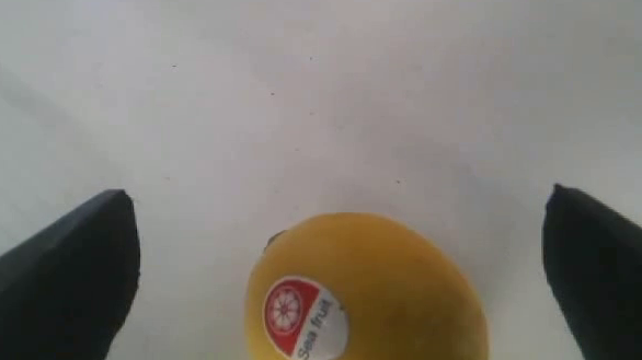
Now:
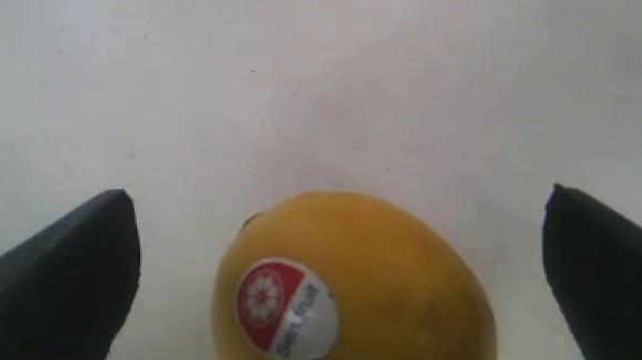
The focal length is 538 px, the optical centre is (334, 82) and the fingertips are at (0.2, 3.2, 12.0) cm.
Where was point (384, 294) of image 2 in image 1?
[386, 306]
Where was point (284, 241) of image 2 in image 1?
[302, 261]
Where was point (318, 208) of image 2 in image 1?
[331, 231]
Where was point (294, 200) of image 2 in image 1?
[310, 223]
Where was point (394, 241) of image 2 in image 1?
[397, 259]
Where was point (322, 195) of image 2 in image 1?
[335, 217]
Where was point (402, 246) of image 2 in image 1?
[404, 264]
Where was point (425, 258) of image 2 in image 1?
[425, 274]
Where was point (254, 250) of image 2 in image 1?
[277, 267]
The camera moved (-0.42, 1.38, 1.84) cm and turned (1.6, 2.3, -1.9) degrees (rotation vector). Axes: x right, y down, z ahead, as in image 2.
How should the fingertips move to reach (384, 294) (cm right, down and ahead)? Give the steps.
Same point in image 1: (386, 306)
Lens distortion: small
With the camera's turn undone = (386, 306) rotated by (-1.6, -2.3, 1.9) degrees = (357, 324)
Parallax in y = 324 - 294 = 30 px
Pixels from centre = 324 - 82 = 242 px
Depth = (focal length * move down - pixels from centre * move ahead) / parallax = (538 * 1.38 - 242 * 1.84) / 30 = (742.44 - 445.28) / 30 = 297.16 / 30 = 9.9 cm
Right of the camera = (x - centre x) * depth / focal length = (384 - 334) * 9.9 / 538 = 0.9 cm
Down from the camera = (y - centre y) * depth / focal length = (294 - 82) * 9.9 / 538 = 3.9 cm
From the fingertips = (right, down, depth) - fingertips = (0.9, 3.9, 9.9) - (0.2, 3.2, 12.0) = (0.7, 0.7, -2.1) cm
Would closing now pinch that exact spot? yes
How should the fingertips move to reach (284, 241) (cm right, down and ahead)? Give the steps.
Same point in image 1: (302, 261)
Lens distortion: small
With the camera's turn undone = (302, 261) rotated by (-1.6, -2.3, 1.9) degrees = (274, 277)
Parallax in y = 277 - 241 = 36 px
Pixels from centre = 277 - 82 = 195 px
Depth = (focal length * move down - pixels from centre * move ahead) / parallax = (538 * 1.38 - 195 * 1.84) / 36 = (742.44 - 358.8) / 36 = 383.64 / 36 = 10.7 cm
Right of the camera = (x - centre x) * depth / focal length = (284 - 334) * 10.7 / 538 = -1.0 cm
Down from the camera = (y - centre y) * depth / focal length = (241 - 82) * 10.7 / 538 = 3.2 cm
From the fingertips = (right, down, depth) - fingertips = (-1.0, 3.2, 10.7) - (0.2, 3.2, 12.0) = (-1.2, 0.0, -1.3) cm
Would closing now pinch that exact spot? yes
